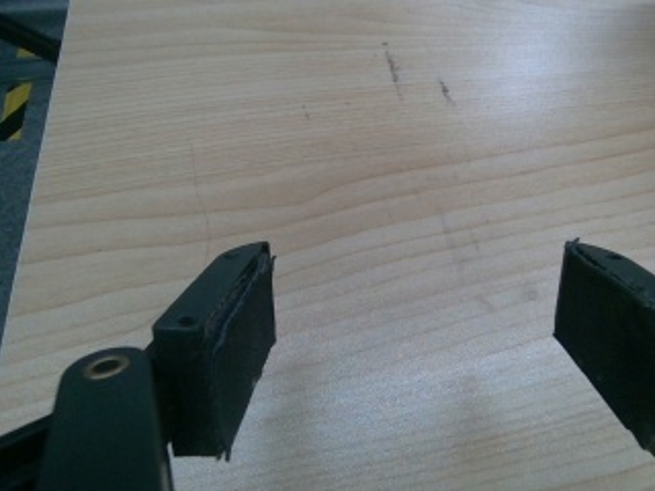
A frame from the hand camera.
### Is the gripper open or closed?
The gripper is open.

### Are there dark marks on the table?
Yes, a few dark scuffs.

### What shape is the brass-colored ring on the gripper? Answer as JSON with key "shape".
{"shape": "round"}

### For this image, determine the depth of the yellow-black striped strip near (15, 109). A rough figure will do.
It's roughly 108 cm from the lens.

